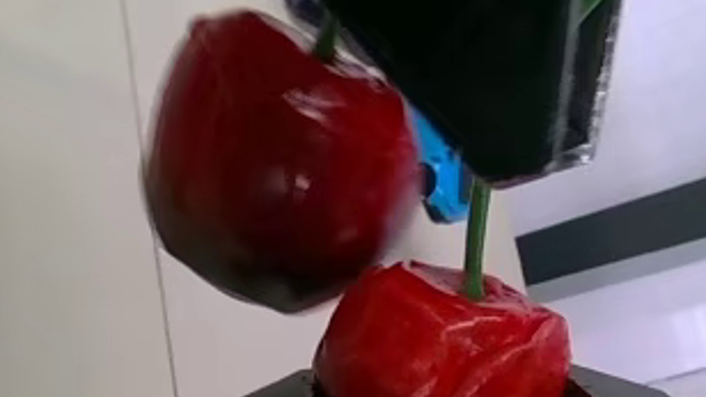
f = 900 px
Question: What's the camera depth reading for the red cherry at (283, 154) (inches)?
Answer: 3.4 inches.

Question: Does the red cherry at (283, 154) measure less than 2.5 inches from side to side?
Answer: Yes.

